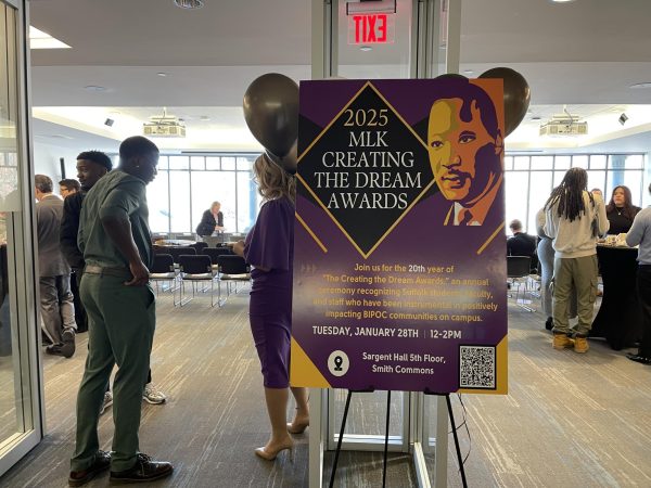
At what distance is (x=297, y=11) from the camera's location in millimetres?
3045

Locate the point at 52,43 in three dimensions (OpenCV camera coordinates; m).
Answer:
(-2.26, -1.66, 3.83)

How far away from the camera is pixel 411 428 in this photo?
250cm

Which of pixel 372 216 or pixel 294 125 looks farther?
pixel 294 125

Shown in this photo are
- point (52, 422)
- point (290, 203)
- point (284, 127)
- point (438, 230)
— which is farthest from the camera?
point (52, 422)

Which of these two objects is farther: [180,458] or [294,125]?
[180,458]

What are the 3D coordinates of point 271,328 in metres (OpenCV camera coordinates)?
(-0.27, 0.42, 2.32)

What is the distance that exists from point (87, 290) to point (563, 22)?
3.44 metres

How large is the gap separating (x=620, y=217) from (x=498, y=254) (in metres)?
5.08

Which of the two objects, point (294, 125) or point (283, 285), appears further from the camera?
point (283, 285)

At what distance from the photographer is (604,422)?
2910 mm

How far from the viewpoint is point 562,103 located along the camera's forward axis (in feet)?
21.2

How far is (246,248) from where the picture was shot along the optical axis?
230 cm

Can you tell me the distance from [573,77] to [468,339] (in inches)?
187

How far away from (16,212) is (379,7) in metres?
2.10

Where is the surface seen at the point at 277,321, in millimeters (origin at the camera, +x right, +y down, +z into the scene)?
(-243, 390, 2320)

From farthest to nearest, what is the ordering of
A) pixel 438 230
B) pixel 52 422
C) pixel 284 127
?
pixel 52 422, pixel 284 127, pixel 438 230

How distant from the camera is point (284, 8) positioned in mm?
2992

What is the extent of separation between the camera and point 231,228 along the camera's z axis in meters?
13.8

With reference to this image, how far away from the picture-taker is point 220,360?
13.4 feet

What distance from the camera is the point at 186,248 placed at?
7.21 m

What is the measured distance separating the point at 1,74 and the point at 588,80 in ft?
17.7

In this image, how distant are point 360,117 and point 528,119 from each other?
31.1ft
